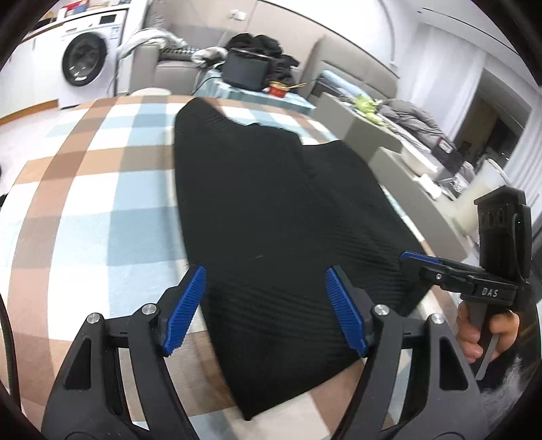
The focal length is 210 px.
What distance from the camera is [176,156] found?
29.1cm

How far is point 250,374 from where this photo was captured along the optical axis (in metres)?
0.14

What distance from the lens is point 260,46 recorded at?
199.2 centimetres

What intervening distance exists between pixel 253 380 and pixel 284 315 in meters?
0.07

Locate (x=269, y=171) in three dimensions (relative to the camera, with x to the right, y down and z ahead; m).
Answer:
(0.011, -0.071, 0.334)

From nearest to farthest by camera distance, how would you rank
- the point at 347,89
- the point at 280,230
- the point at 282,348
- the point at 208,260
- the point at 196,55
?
1. the point at 282,348
2. the point at 208,260
3. the point at 280,230
4. the point at 196,55
5. the point at 347,89

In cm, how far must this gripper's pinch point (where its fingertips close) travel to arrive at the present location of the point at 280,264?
9.6

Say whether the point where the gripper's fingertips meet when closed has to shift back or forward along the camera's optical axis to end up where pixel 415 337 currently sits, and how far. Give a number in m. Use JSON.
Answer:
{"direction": "back", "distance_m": 0.071}

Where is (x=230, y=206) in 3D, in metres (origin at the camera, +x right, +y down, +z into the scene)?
(-0.039, -0.010, 0.260)

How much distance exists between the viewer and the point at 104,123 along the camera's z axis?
32.7 cm

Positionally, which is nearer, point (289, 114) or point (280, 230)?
point (280, 230)

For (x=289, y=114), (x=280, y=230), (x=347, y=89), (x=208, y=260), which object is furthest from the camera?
(x=347, y=89)

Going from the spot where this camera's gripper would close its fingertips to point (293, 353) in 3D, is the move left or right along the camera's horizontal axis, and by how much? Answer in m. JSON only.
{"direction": "right", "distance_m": 0.027}

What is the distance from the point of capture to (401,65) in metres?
2.88

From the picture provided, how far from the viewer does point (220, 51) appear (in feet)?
4.84

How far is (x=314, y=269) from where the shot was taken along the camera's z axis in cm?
23.0

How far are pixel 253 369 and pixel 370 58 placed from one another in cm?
451.9

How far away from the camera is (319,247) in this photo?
0.839ft

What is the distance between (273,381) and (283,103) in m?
1.40

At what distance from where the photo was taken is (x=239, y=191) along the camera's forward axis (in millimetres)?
284

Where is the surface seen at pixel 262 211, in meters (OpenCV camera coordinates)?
(0.000, -0.005, 0.271)

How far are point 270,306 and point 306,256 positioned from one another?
0.269 feet

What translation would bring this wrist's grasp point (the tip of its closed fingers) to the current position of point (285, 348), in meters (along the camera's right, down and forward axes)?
(0.020, 0.082, 0.026)

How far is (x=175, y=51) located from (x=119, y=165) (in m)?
1.95

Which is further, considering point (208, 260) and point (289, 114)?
point (289, 114)

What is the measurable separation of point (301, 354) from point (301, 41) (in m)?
3.77
